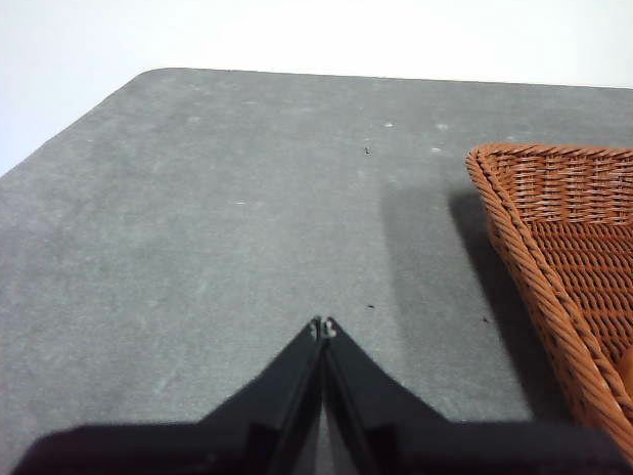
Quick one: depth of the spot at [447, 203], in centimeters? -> 41.1 cm
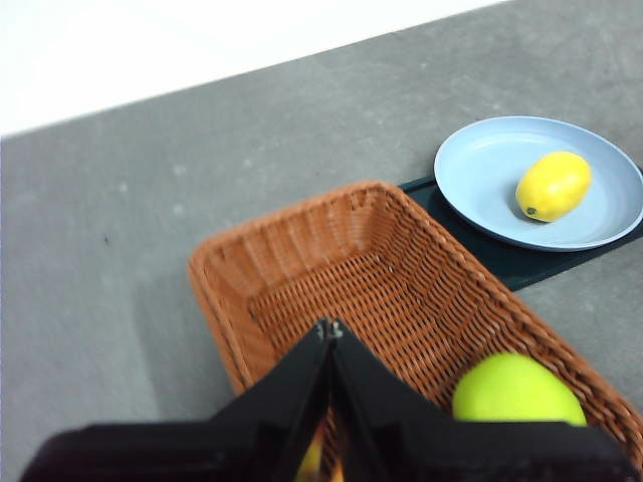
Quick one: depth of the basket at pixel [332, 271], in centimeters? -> 40.9 cm
